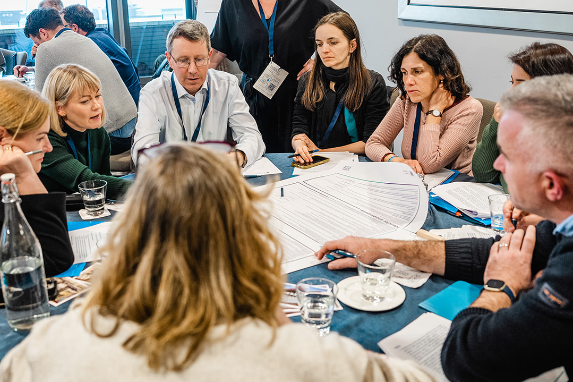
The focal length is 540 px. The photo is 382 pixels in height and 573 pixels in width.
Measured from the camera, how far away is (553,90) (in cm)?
104

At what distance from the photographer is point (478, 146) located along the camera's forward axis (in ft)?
7.15

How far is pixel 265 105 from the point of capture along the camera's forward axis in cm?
349

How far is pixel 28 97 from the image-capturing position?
151 centimetres

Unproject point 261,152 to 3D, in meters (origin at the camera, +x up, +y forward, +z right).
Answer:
(0.19, 2.57, -0.12)

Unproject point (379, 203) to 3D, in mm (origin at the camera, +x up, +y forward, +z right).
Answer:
(-41, 1873, 315)

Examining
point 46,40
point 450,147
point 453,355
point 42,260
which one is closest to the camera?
point 453,355

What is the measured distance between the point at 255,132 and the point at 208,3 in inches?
128

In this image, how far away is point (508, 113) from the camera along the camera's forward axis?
111cm

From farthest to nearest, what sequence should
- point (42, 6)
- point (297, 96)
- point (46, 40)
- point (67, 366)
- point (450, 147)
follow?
point (42, 6) > point (46, 40) > point (297, 96) > point (450, 147) > point (67, 366)

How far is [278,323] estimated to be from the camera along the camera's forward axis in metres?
0.85

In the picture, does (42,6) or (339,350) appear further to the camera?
(42,6)

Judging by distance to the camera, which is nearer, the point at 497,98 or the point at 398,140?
the point at 497,98

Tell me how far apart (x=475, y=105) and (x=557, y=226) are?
4.74 feet

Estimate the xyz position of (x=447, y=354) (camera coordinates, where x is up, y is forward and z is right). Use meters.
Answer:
(-0.30, 1.06, 0.30)

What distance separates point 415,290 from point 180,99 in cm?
168

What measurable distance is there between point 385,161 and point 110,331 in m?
1.79

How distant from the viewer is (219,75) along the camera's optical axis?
110 inches

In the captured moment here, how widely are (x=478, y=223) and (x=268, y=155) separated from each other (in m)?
1.11

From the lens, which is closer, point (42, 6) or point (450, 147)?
point (450, 147)

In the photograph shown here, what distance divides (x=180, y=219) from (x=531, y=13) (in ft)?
10.1

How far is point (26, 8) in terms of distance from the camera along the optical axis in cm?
595

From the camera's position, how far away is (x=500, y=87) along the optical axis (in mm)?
3499
